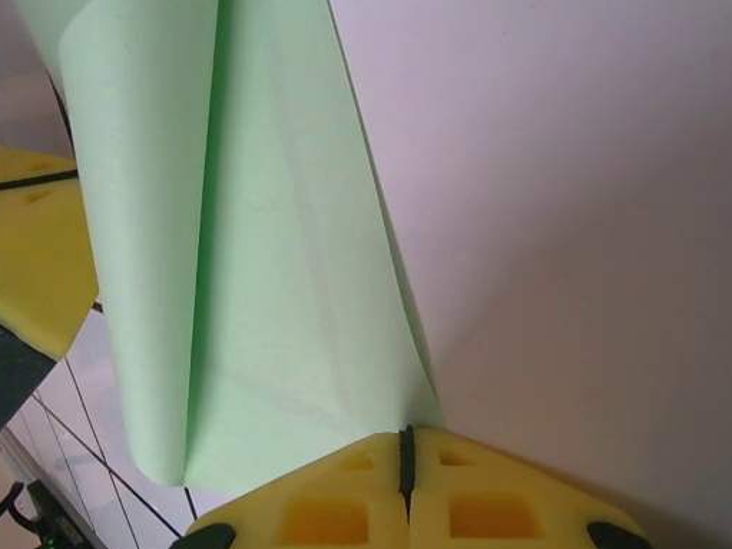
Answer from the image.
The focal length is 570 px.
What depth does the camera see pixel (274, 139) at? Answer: 0.091 meters.
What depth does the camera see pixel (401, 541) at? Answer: 0.061 meters.
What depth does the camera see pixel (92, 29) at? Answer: 0.077 meters.
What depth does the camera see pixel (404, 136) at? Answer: 0.072 meters.
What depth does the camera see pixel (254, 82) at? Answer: 0.089 meters.
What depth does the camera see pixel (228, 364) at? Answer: 0.134 meters.
